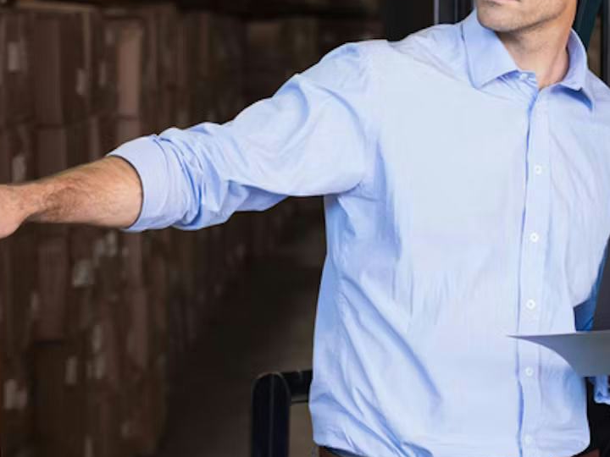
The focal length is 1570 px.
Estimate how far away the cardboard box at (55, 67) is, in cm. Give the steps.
Edge pixels: (58, 9), (58, 125)
Real size ≈ 38.2 cm
Apparent size = 125 - 9 = 116 px
Depth = focal length · real size / apparent size = 1570 · 38.2 / 116 = 517.0 cm
